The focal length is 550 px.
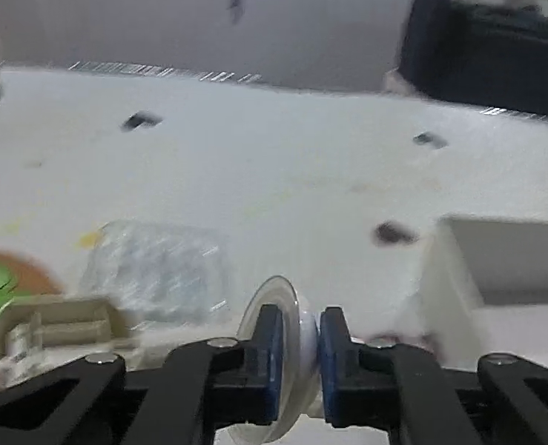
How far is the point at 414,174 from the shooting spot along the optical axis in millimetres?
423

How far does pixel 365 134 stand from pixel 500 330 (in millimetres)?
239

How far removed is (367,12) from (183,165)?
2.711 feet

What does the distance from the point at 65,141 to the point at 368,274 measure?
242 millimetres

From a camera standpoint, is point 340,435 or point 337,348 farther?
point 340,435

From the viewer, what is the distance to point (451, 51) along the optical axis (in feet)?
2.233

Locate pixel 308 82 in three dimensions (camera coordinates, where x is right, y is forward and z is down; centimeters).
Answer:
(7.0, 113.8, -29.3)

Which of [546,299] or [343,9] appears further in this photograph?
[343,9]

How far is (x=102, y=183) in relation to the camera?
0.354 metres

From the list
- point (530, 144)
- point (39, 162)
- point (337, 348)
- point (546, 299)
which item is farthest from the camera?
point (530, 144)

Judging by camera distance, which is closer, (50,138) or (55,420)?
(55,420)

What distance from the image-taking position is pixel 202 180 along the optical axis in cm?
37.4

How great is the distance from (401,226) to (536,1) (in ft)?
9.165

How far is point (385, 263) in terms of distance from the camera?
323 mm

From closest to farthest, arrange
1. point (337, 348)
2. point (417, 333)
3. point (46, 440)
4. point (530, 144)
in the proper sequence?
point (46, 440)
point (337, 348)
point (417, 333)
point (530, 144)

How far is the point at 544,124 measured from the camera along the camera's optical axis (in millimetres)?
576

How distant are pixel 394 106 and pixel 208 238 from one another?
0.299 metres

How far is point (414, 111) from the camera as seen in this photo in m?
0.541

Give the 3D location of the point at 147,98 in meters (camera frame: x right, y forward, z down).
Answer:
(-0.113, 0.476, -0.109)

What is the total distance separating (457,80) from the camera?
703 millimetres

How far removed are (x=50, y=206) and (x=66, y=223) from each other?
22 mm

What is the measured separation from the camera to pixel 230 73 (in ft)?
3.672

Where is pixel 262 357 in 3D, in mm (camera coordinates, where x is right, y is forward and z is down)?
(-2, 105, 26)
